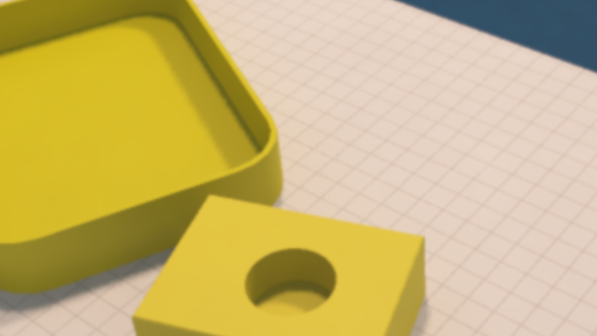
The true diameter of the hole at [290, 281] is 2.7 cm.
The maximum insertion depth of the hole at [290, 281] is 1.4 cm.
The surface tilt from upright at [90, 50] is 90 degrees.
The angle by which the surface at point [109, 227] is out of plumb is 0 degrees.
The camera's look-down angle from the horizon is 40 degrees.
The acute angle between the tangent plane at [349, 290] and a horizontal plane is 0 degrees.
